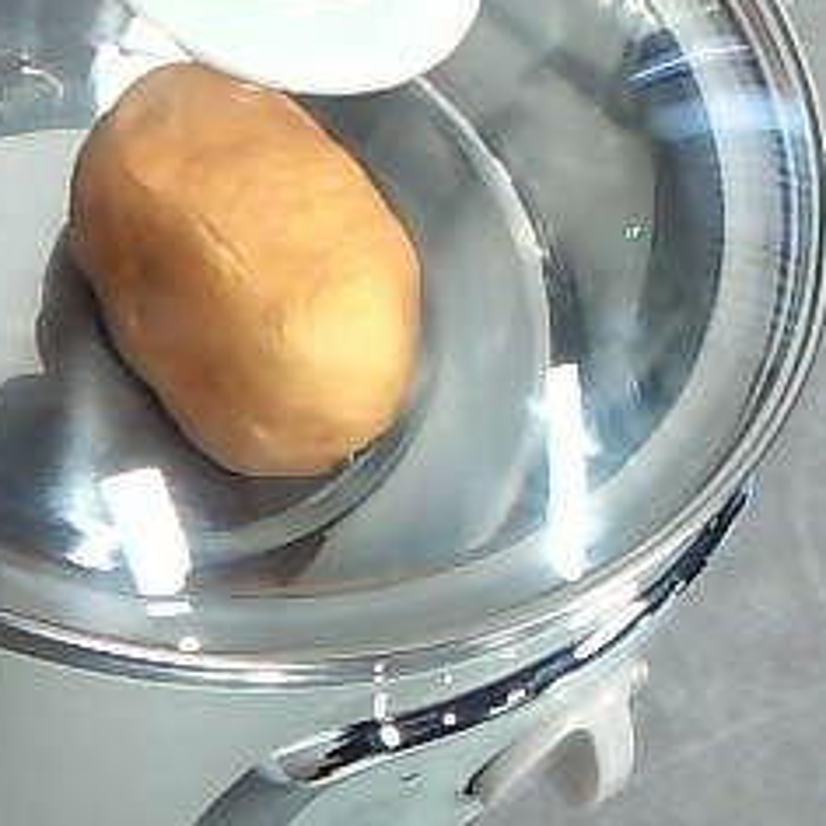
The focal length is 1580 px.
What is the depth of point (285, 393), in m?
0.312
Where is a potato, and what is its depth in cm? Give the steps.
Location: (246, 257)
Opposite edges: (119, 102), (375, 435)
Size in pixels = sqrt((375 - 119)**2 + (435 - 102)**2) = 420 px
Physical size ~ 8.6 cm
Depth = focal length * physical size / size in pixels = 1580 * 8.6 / 420 = 32.4 cm
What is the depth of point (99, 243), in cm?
33.0
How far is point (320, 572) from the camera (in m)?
0.348
